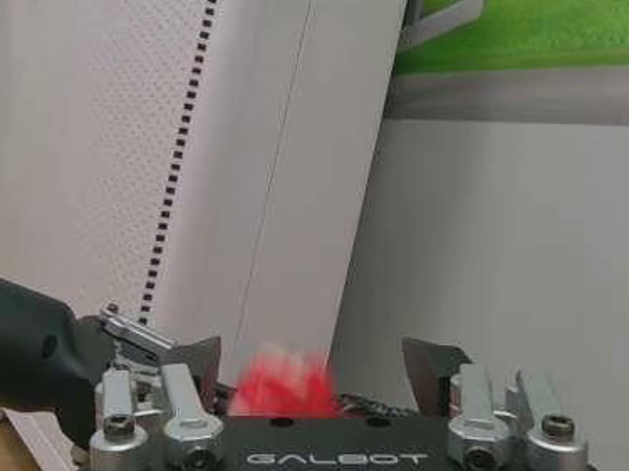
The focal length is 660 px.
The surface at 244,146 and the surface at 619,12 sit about 22.5 in from each other.
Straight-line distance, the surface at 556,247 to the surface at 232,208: 19.0 in.
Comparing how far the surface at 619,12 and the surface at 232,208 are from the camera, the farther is the surface at 619,12.
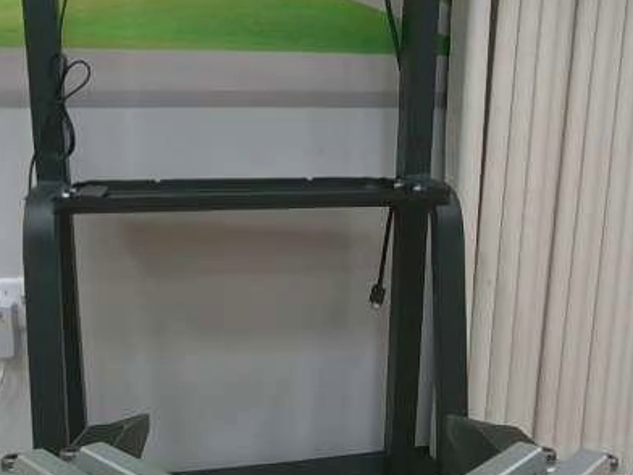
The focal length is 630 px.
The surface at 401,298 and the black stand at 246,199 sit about 13.7 in from each other.
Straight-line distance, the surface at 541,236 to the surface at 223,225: 19.9 in.
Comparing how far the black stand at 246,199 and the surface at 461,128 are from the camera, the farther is the surface at 461,128.
